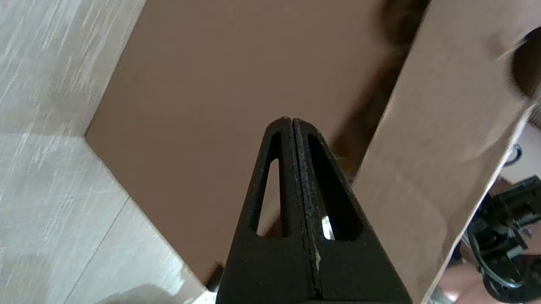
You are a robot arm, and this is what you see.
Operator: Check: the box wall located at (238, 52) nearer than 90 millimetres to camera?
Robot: No
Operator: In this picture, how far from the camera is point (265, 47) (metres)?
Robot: 0.164 metres
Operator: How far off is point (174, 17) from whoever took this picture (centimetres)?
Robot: 18.6 centimetres
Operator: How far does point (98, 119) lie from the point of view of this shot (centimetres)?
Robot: 21.5 centimetres
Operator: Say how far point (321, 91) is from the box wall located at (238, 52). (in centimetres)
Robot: 4.5 centimetres
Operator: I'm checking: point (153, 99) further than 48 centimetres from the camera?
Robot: No
